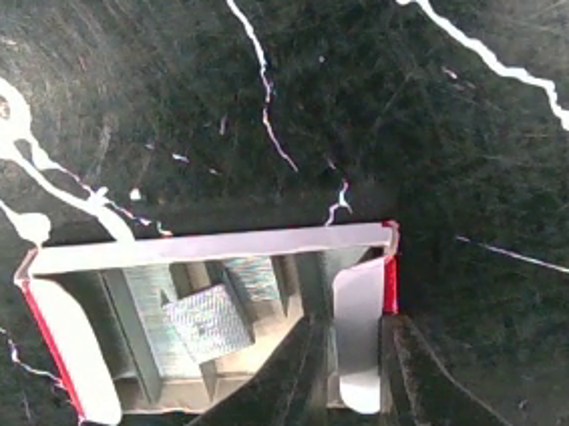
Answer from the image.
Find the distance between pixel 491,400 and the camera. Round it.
17 cm, roughly.

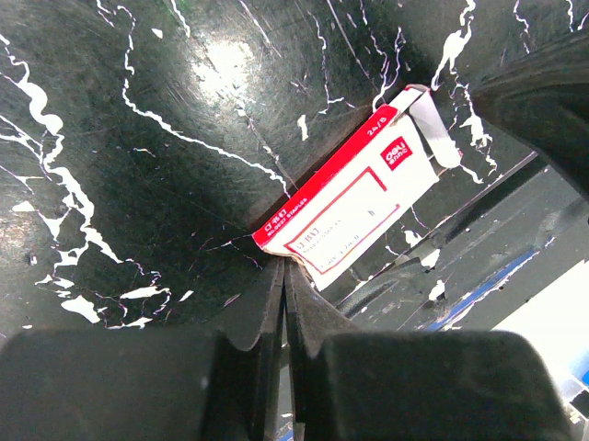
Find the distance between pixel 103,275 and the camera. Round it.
12 cm, roughly.

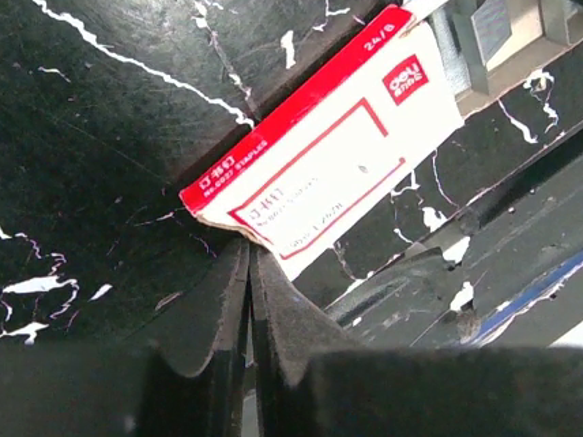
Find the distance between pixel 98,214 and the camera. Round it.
12 cm, roughly.

